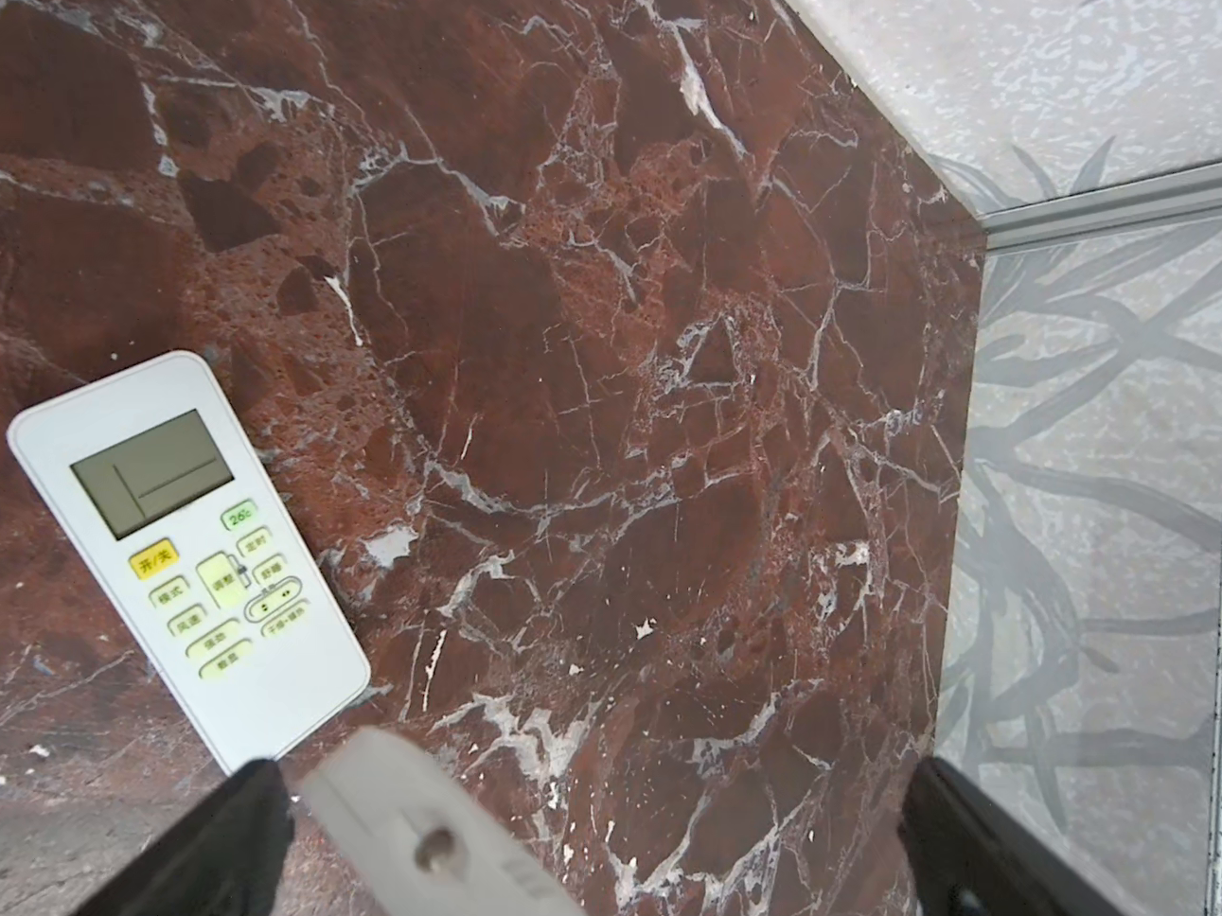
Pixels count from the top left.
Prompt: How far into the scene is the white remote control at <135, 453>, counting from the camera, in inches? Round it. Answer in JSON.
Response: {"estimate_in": 8}

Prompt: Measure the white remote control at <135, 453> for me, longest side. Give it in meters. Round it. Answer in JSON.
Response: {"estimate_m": 0.13}

